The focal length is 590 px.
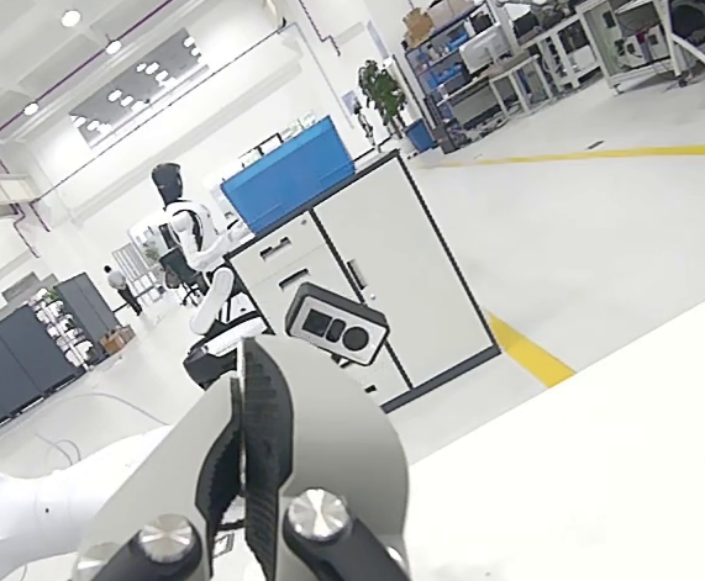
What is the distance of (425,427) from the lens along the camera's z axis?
2366 mm

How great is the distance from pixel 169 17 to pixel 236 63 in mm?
940

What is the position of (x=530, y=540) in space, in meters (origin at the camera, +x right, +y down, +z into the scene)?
(0.145, 0.197, 0.487)

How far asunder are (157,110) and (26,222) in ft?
6.459

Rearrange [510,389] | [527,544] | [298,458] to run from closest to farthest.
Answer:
[298,458], [527,544], [510,389]

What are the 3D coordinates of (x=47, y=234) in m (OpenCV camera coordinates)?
(-3.323, -0.722, 6.153)

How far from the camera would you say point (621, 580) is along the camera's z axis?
0.414m

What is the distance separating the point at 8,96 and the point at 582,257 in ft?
20.384

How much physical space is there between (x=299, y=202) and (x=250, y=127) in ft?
15.282

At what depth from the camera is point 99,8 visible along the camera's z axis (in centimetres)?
618.5

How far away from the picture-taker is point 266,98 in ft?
22.063

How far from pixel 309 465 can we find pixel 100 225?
22.280 feet

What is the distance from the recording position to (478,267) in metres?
3.808

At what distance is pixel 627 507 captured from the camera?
0.472m

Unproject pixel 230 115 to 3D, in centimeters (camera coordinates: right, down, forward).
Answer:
(-131.0, -198.8, 662.5)

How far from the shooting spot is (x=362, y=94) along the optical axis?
702.5 centimetres

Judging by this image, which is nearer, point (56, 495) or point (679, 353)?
point (56, 495)

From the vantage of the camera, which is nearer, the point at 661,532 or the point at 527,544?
the point at 661,532

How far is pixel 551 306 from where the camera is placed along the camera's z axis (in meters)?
2.818

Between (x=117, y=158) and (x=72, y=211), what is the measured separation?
77.3cm

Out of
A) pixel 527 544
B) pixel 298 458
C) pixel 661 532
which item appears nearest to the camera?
pixel 298 458

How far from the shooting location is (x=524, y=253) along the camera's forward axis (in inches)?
141.61

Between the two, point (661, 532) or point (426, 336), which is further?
point (426, 336)
